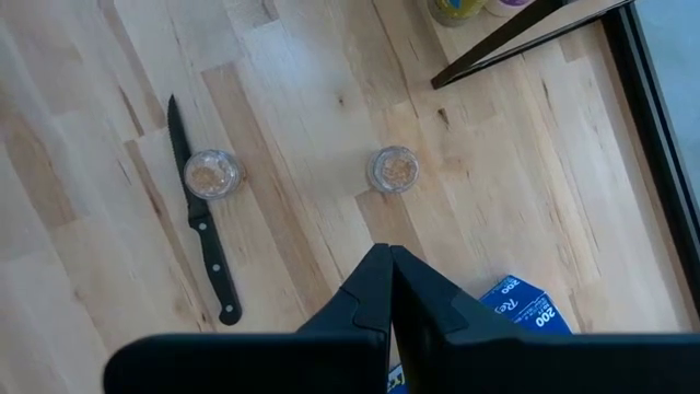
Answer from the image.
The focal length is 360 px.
Estimate how far from the lens point (292,298) is. In m, please. Answer in a sentence.
The z-distance from the camera to point (292,298) is 0.341 m.
Find the depth of point (49,165). In m, please. Answer in a sentence.
Seen from the camera, point (49,165) lies at a depth of 0.306 m.
How far from the camera would you say point (572,46) is (m)? Answer in a sentence.
Measured from the camera, point (572,46) is 0.371 m away.
Estimate the camera's range to point (560,164). In m, please. Answer in a sentence.
The camera sees point (560,164) at a depth of 0.375 m.
Say which is nearer to the lens: point (546,310) or point (442,314). Answer in a sentence.
When point (546,310) and point (442,314) are compared by distance to the camera, the closer is point (442,314).
How far does the camera sit from point (639,109) (m)? Answer in a sentence.
Measured from the camera, point (639,109) is 0.375 m away.
How far is it from point (546,310) over to point (639,109) (m)? Answer in a sentence.
Point (546,310) and point (639,109) sit about 0.242 m from each other.
